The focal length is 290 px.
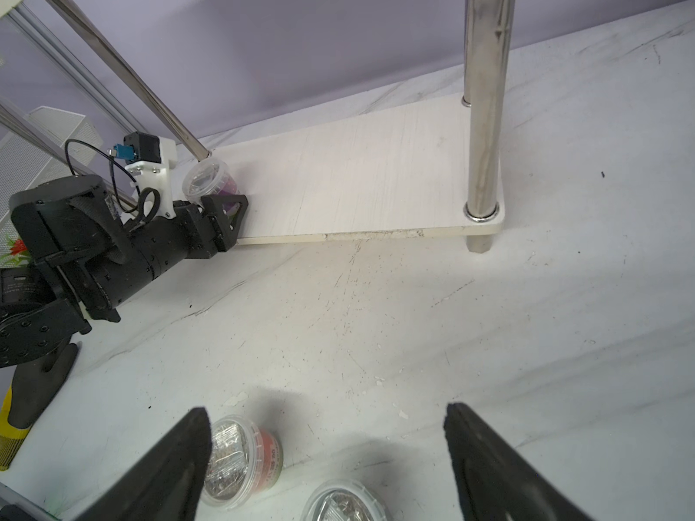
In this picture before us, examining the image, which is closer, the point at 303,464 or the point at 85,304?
the point at 85,304

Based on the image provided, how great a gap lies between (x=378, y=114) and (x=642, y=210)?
31.0 centimetres

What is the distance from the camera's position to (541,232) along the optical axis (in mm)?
337

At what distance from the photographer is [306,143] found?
44.7cm

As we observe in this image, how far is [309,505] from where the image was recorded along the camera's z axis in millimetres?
229

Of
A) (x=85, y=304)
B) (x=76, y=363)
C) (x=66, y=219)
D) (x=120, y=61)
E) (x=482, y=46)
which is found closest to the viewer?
(x=482, y=46)

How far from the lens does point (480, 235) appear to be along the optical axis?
0.304 m

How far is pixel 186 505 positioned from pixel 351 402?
252 mm

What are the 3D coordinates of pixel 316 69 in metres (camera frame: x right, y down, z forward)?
(-0.067, -0.362, 0.584)

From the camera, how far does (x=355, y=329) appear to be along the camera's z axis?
0.352 meters

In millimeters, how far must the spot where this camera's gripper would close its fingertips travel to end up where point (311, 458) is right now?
251

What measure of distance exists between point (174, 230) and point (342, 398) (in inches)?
10.30

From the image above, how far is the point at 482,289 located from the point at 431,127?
19.6cm

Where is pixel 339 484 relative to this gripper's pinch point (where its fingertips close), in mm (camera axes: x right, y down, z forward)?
(0, 112, 132)

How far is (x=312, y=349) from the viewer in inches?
14.04

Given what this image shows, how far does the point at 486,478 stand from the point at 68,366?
67.1 centimetres

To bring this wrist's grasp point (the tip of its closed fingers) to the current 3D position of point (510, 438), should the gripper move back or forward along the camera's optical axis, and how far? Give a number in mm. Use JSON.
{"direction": "forward", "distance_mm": 168}

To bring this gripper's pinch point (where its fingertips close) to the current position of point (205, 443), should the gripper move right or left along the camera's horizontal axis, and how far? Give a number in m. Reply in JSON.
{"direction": "left", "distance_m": 0.039}

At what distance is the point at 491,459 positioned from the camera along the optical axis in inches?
2.91

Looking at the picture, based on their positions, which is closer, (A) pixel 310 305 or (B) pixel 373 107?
(A) pixel 310 305

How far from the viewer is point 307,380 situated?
0.341 meters

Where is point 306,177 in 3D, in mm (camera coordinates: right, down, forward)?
(-61, -110, 411)

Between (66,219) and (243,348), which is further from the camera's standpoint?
(243,348)

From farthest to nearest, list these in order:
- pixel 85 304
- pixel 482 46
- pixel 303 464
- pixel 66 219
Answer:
1. pixel 303 464
2. pixel 85 304
3. pixel 66 219
4. pixel 482 46

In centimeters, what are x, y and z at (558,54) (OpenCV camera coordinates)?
(30.8, -28.3, 45.0)

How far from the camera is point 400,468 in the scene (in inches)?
10.90

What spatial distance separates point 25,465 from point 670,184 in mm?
903
